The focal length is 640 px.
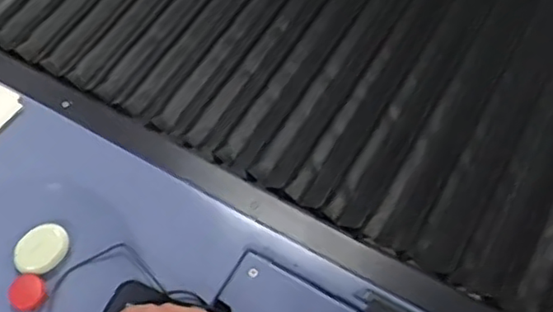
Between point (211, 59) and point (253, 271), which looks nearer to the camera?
point (253, 271)

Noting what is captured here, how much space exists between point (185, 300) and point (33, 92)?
0.34 metres

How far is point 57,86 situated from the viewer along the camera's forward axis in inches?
31.23

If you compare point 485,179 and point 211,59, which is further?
point 211,59

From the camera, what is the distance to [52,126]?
0.77 m

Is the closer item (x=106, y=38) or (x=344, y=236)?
(x=344, y=236)

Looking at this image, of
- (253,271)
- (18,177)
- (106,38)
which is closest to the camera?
(253,271)

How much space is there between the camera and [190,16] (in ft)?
2.80

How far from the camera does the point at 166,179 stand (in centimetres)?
72.7

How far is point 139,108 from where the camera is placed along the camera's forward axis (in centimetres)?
77.5

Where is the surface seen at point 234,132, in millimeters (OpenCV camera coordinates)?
(-50, -28, 758)

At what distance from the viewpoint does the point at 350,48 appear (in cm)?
80.5

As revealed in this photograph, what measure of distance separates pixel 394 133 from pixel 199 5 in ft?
1.04

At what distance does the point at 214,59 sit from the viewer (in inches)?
32.34

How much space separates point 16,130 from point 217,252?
0.30m

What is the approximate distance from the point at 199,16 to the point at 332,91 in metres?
0.22

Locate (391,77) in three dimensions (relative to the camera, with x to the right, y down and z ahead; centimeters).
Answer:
(14.1, -9.7, 79.2)

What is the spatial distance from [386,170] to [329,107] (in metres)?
0.10

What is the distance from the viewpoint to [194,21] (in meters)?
0.85

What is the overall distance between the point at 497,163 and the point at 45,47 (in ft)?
1.91

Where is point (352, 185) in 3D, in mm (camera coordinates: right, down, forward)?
(86, 33, 731)

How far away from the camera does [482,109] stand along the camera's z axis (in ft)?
2.51

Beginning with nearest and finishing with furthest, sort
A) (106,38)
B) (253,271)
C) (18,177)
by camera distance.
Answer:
(253,271), (18,177), (106,38)
